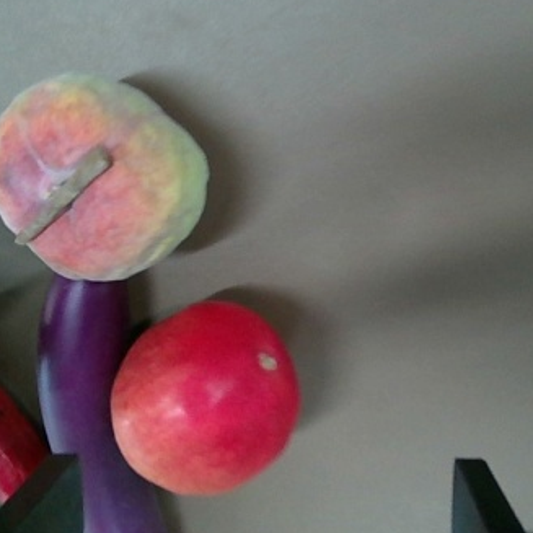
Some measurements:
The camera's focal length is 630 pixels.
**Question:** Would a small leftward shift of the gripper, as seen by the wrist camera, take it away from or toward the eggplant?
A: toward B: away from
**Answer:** A

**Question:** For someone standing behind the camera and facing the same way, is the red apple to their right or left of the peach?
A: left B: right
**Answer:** B

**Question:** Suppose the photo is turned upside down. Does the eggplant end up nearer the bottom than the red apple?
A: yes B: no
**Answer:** B

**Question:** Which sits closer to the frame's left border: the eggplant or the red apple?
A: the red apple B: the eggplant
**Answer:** B

